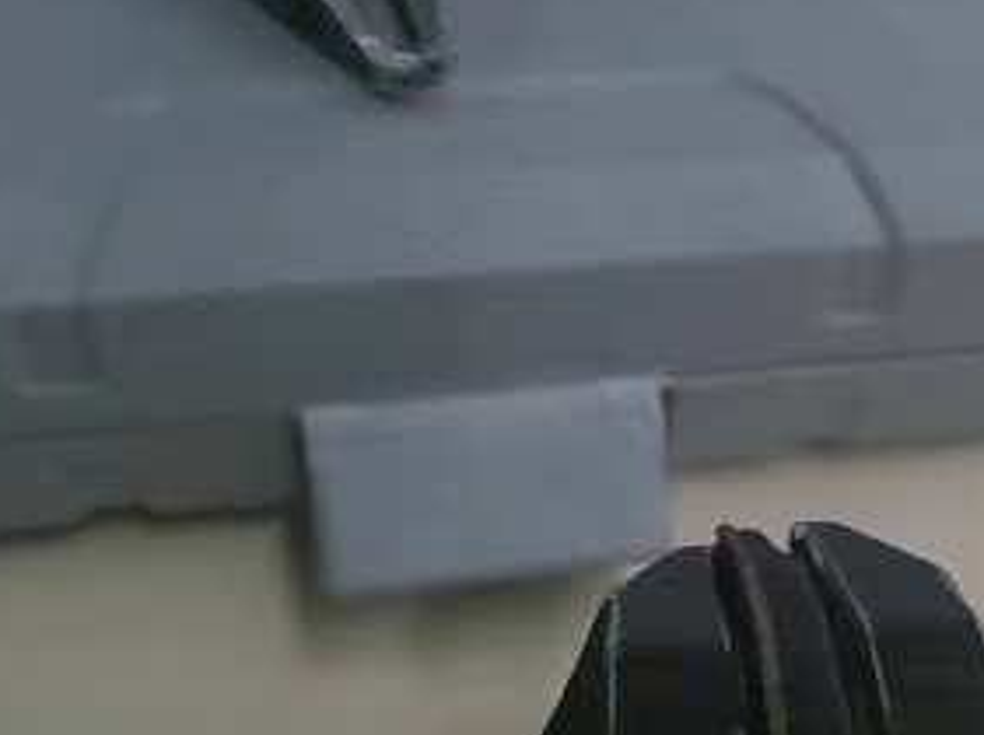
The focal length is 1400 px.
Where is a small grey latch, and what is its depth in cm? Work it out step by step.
Pixel: (484, 488)
Endpoints: (314, 503), (662, 472)
Apparent size = sqrt((662 - 314)^2 + (503 - 472)^2) = 349 px
True size: about 3.7 cm
Distance = focal length * true size / apparent size = 1400 * 3.7 / 349 = 14.8 cm
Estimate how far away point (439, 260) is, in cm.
13.4
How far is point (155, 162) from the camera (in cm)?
13.6
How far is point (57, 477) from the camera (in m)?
0.143
